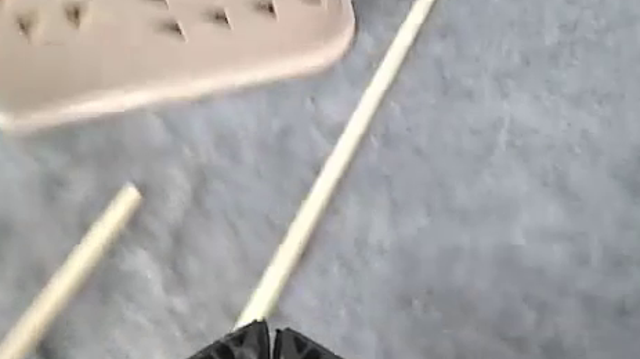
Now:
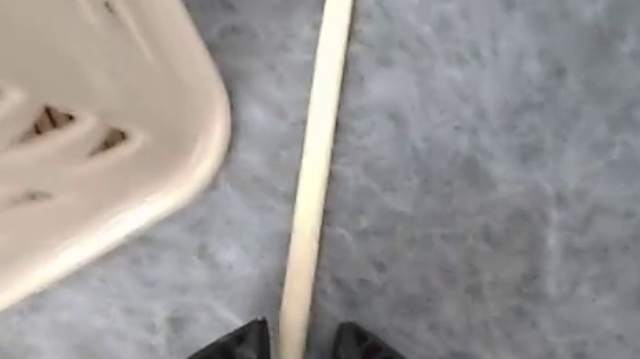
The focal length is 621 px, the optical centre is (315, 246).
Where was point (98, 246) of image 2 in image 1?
[254, 80]
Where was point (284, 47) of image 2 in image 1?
[391, 14]
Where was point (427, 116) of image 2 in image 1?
[458, 64]
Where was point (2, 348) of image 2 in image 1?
[173, 122]
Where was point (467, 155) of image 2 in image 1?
[474, 87]
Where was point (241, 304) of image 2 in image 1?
[325, 130]
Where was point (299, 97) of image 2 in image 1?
[393, 38]
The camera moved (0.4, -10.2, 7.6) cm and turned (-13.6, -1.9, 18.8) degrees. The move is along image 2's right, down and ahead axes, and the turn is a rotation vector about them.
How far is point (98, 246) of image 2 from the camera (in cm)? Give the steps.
Match in image 1: (254, 80)
Lens distortion: small
Without the rotation = (254, 80) rotated by (13.6, 1.9, -18.8) degrees = (190, -59)
Parallax in y = -59 - 246 = -305 px
Pixels from centre = -59 - 246 = -305 px
Depth = (focal length · move down - pixels from centre · move ahead) / parallax = (621 · (-10.2) - (-305) · 7.6) / (-305) = (-6334.2 - (-2318)) / (-305) = -4016.2 / (-305) = 13.2 cm
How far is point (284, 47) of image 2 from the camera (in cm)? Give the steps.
Match in image 1: (391, 14)
Lens distortion: small
Without the rotation = (391, 14) rotated by (13.6, 1.9, -18.8) degrees = (307, -191)
Parallax in y = -191 - 47 = -238 px
Pixels from centre = -191 - 246 = -437 px
Depth = (focal length · move down - pixels from centre · move ahead) / parallax = (621 · (-10.2) - (-437) · 7.6) / (-238) = (-6334.2 - (-3321.2)) / (-238) = -3013 / (-238) = 12.7 cm
